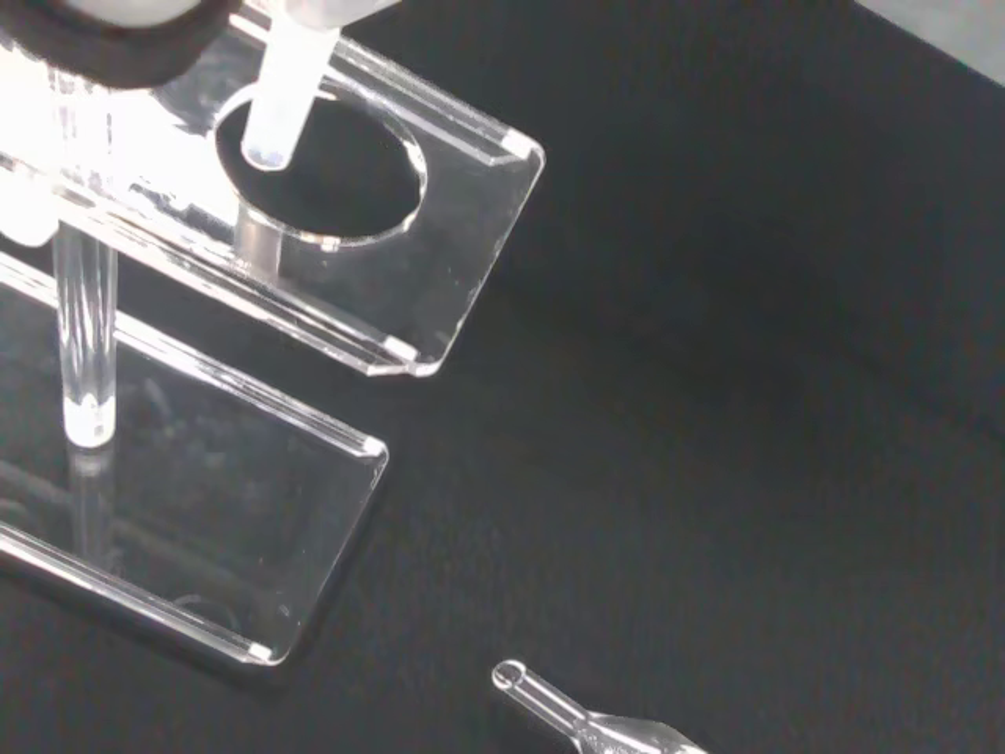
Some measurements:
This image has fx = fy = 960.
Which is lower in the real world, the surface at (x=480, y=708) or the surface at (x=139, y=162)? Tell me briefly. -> It's the surface at (x=480, y=708).
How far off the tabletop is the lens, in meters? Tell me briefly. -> It's 0.34 m up.
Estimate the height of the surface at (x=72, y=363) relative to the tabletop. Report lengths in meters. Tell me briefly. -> It's 0.05 m up.
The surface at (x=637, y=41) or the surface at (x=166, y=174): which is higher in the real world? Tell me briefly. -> The surface at (x=166, y=174) is higher.
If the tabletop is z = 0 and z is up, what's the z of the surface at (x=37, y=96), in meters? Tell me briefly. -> Its height is 0.18 m.
